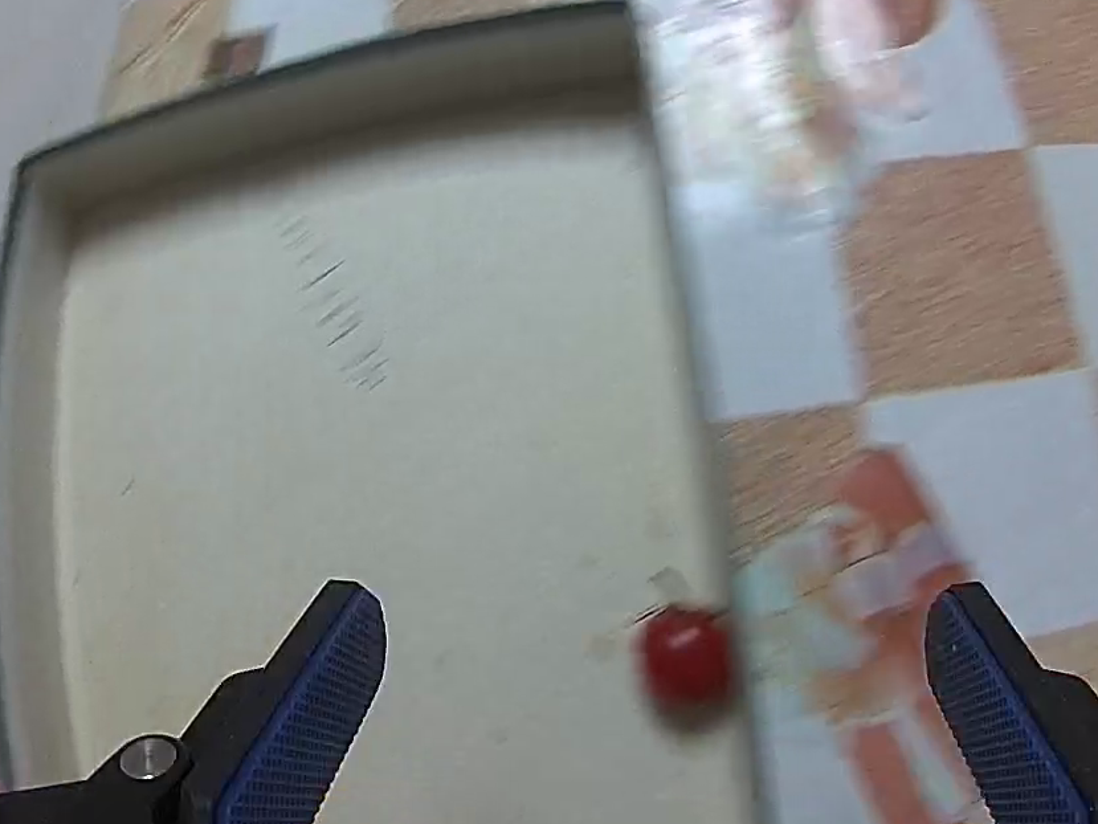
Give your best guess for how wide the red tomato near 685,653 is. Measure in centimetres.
My estimate is 2.0 cm.
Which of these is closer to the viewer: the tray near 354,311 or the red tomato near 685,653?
That would be the red tomato.
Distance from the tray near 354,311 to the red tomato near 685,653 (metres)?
Approximately 0.125 m.
